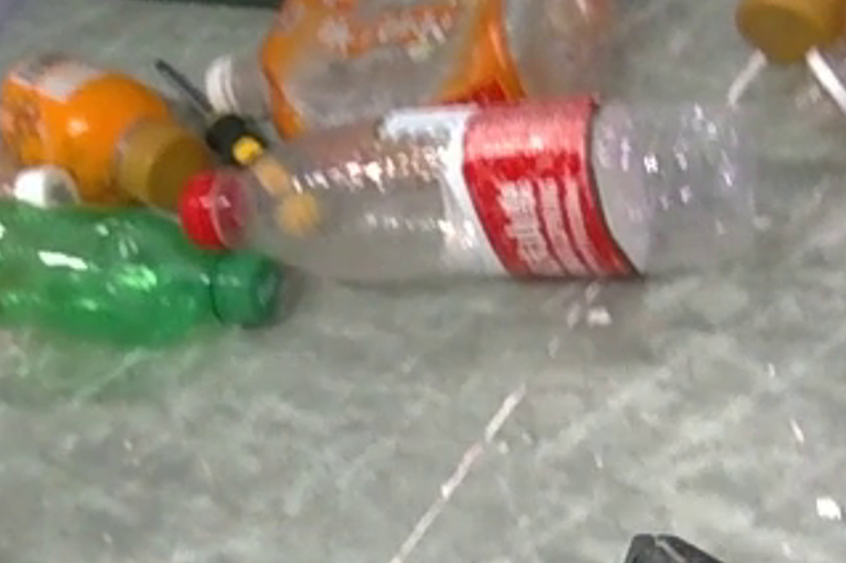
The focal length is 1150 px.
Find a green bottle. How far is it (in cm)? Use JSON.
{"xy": [102, 274], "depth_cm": 49.6}
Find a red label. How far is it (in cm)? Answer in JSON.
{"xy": [529, 181], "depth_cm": 38.7}
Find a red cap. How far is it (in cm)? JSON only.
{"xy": [210, 208], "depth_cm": 47.3}
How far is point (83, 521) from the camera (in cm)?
49.2
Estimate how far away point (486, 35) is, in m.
0.432
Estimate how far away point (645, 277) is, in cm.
42.3
